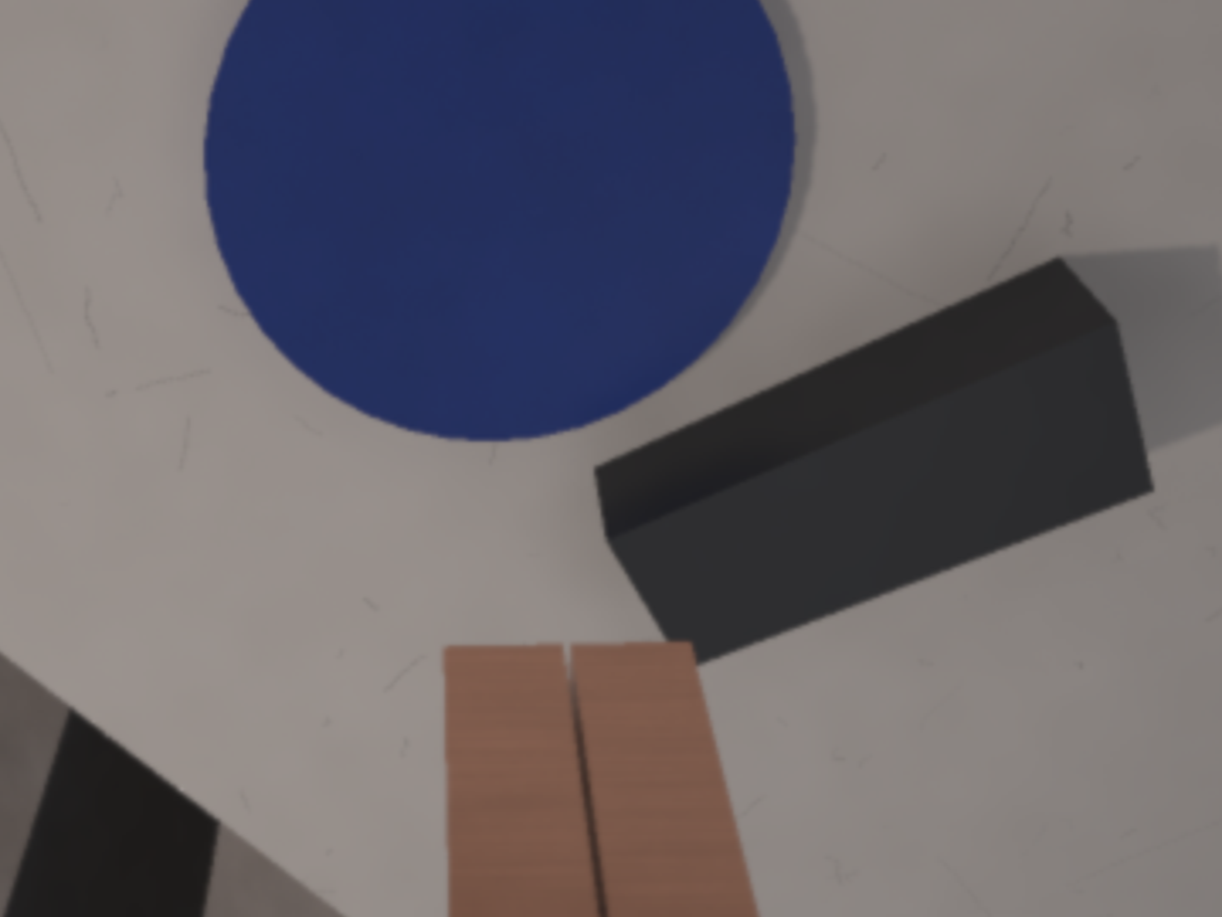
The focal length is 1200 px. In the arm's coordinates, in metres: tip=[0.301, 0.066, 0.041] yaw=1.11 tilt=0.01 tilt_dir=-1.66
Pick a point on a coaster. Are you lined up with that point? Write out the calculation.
Coaster: pixel (500, 147)
Going straight down, the gripper lands at: (503, 169)
Gap right in the image ≈ -0.001 m
Gap up in the image ≈ 0.004 m
Image right, in the arm's axes = (cos(yaw), sin(yaw)) = (cos(1.11), sin(1.11)) = (0.445, 0.896)
Image up, in the arm's axes = (-sin(yaw), cos(yaw)) = (-0.896, 0.445)
Move = gap right × image right + gap up × image up = -0.001 × (0.445, 0.896) + 0.004 × (-0.896, 0.445) = (-0.004, 0.001) m
New position = tip + move = (0.301, 0.066) + (-0.004, 0.001) = (0.297, 0.067) m
Length of the move = √((-0.004)² + 0.001²) = 0.004 m
Lined up (within 0.02 m)? 0.004 < 0.02, so yes
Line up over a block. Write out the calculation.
Block: pixel (880, 466)
Going straight down, the gripper lands at: (503, 169)
Gap right in the image ≈ 0.065 m
Gap up in the image ≈ -0.045 m
Image right, in the arm's axes = (cos(yaw), sin(yaw)) = (cos(1.11), sin(1.11)) = (0.445, 0.896)
Image up, in the arm's axes = (-sin(yaw), cos(yaw)) = (-0.896, 0.445)
Move = gap right × image right + gap up × image up = 0.065 × (0.445, 0.896) + (-0.045) × (-0.896, 0.445) = (0.069, 0.038) m
New position = tip + move = (0.301, 0.066) + (0.069, 0.038) = (0.370, 0.104) m
Length of the move = √(0.069² + 0.038²) = 0.079 m
Lined up to begin with (within 0.02 m)? 0.079 ≥ 0.02, so no
